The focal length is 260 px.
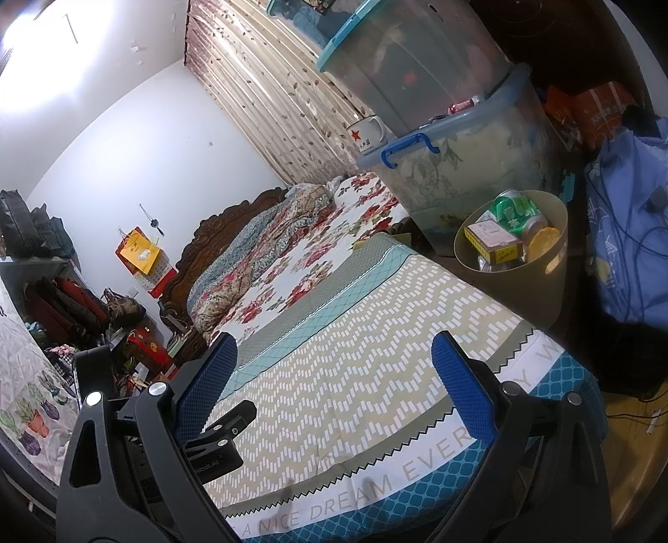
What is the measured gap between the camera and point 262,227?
2151 millimetres

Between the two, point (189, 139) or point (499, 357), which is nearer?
point (499, 357)

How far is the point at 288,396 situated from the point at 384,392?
174 millimetres

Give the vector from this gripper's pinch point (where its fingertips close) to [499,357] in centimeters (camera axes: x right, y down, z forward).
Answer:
(16.1, 5.1, 7.4)

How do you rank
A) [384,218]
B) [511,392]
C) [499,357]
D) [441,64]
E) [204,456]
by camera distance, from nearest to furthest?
[511,392] → [204,456] → [499,357] → [441,64] → [384,218]

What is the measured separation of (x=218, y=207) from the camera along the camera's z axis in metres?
2.37

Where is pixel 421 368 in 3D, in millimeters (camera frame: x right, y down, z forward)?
(98, 112, 263)

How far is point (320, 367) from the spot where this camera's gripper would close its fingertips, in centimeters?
27.9

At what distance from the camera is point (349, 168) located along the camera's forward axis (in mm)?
1785

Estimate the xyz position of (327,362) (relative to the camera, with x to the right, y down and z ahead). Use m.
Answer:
(-0.011, 0.145, 0.381)

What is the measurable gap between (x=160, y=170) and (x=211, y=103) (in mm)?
926

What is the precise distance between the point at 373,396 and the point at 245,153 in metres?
2.74

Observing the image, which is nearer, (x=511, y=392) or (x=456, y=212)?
(x=511, y=392)

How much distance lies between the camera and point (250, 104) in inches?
73.77

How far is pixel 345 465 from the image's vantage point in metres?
0.21

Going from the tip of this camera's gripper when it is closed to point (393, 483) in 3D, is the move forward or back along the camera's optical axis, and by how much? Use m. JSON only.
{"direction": "forward", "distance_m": 0.037}

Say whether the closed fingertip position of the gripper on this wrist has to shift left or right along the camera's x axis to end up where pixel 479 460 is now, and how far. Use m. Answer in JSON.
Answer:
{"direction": "right", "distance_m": 0.115}

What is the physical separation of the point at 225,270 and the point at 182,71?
2.49m

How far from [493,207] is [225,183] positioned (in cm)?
253.3

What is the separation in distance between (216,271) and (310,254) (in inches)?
44.34

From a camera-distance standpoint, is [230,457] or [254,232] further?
[254,232]

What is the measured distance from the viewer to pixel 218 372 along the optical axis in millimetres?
89

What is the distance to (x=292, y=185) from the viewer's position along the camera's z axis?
2.54 m

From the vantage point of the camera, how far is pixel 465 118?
0.35 metres

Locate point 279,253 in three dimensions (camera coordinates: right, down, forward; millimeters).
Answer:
(-354, -97, 1665)

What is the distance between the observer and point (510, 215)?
367mm

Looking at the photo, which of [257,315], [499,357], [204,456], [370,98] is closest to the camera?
[204,456]
